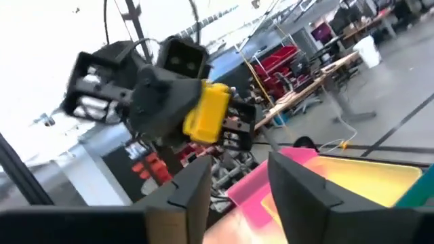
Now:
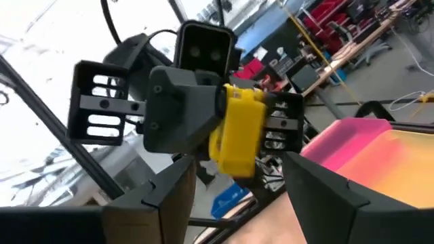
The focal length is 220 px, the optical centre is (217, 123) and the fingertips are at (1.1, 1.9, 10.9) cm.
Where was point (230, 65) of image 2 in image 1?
[202, 74]
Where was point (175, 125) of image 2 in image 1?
[157, 110]
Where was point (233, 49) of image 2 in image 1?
[204, 65]
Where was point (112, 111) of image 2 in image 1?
[104, 94]
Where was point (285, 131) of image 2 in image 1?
[240, 133]
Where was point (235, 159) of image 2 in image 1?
[206, 130]
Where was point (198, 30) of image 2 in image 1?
[180, 44]
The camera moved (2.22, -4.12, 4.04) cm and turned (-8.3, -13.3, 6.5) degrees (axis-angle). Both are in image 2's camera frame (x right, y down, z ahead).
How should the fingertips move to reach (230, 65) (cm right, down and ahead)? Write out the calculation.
In image 1: (202, 74)
Lens distortion: small
Without the rotation = (202, 74) rotated by (8.3, 13.3, -6.5) degrees = (246, 38)
Parallax in y = 38 - 65 = -27 px
Pixels from centre = 38 - 123 = -85 px
Depth = (focal length · move down - pixels from centre · move ahead) / parallax = (220 · (-4.12) - (-85) · 4.04) / (-27) = (-906.4 - (-343.4)) / (-27) = -563 / (-27) = 20.9 cm
Right of the camera = (x - centre x) · depth / focal length = (230 - 217) · 20.9 / 220 = 1.2 cm
Down from the camera = (y - centre y) · depth / focal length = (65 - 123) · 20.9 / 220 = -5.5 cm
From the fingertips = (right, down, depth) - fingertips = (1.2, -5.5, 20.9) - (1.1, 1.9, 10.9) = (0.1, -7.4, 10.0) cm
Is that point where the fingertips would close? no
